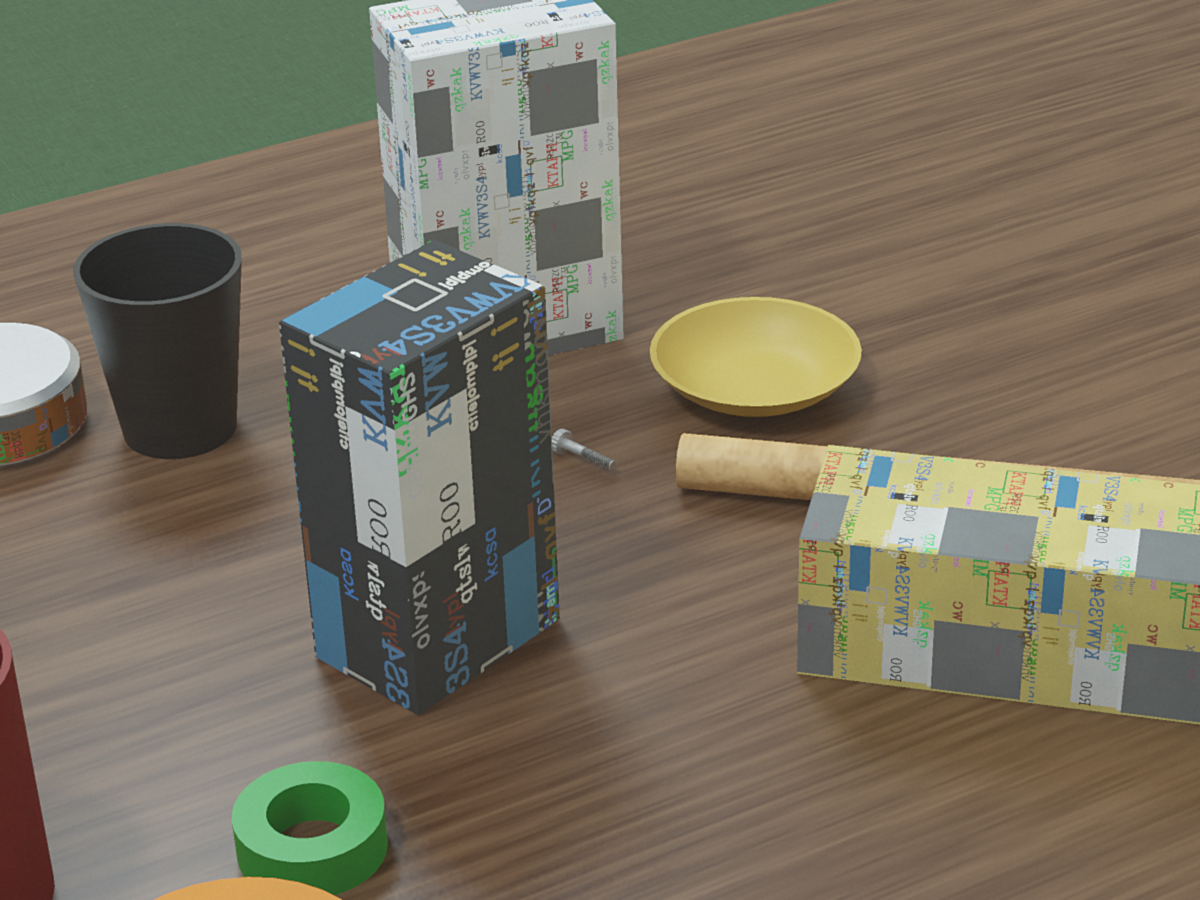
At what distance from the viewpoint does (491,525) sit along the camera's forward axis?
1065 millimetres

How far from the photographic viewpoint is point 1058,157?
1477 millimetres

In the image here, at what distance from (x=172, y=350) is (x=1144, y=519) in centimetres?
44.4

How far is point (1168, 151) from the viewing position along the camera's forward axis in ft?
4.853

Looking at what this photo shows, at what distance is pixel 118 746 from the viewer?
3.489 ft

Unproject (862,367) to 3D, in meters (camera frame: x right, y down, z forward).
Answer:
(0.129, -0.041, 1.293)

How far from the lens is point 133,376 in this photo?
1211mm

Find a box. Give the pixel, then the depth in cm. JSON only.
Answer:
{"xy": [507, 146], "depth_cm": 124.0}

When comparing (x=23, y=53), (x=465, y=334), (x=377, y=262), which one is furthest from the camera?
(x=23, y=53)

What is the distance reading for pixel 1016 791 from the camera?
1.026 metres

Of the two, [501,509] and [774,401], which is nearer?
[501,509]

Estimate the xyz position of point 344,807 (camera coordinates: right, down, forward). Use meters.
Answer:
(-0.098, 0.138, 1.011)

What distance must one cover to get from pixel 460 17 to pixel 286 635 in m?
0.312

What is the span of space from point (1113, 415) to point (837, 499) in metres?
0.233

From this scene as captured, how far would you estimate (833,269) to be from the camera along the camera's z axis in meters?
1.376

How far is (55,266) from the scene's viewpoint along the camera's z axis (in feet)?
4.600

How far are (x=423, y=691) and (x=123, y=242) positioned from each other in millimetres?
301

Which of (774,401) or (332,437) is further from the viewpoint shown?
(774,401)
